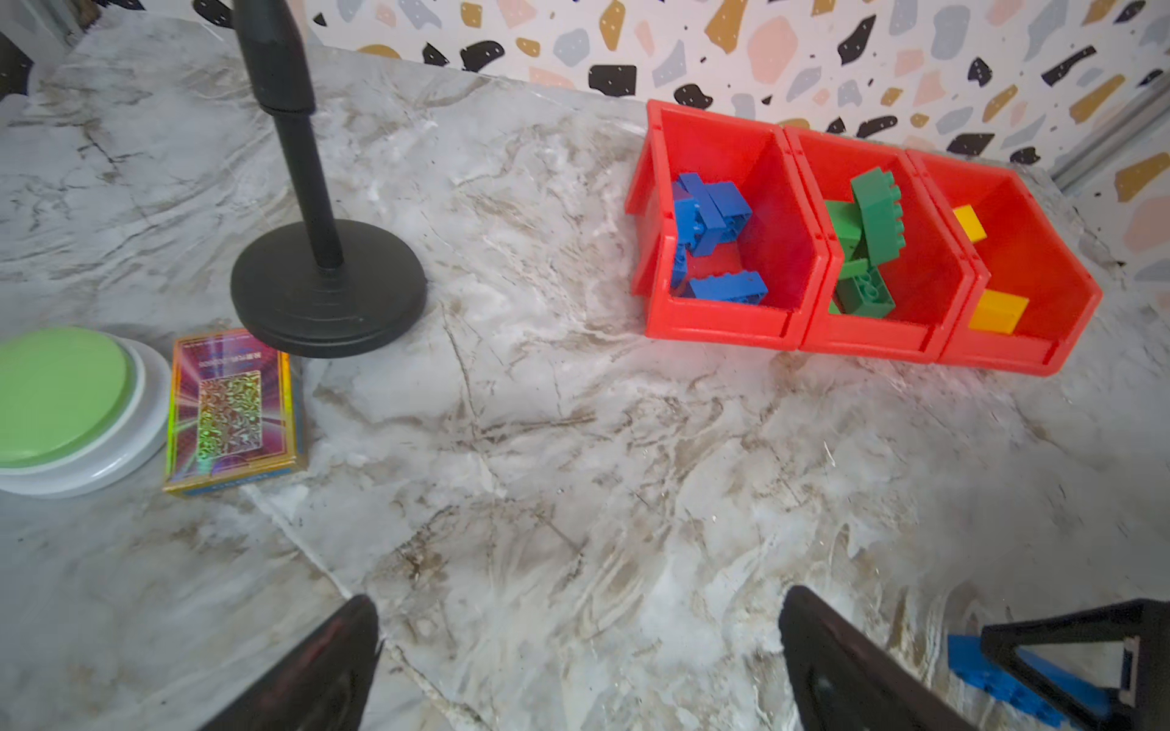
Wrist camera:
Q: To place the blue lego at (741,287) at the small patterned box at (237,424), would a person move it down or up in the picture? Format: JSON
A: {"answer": "down"}
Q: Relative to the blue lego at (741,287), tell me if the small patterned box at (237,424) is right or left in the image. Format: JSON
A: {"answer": "left"}
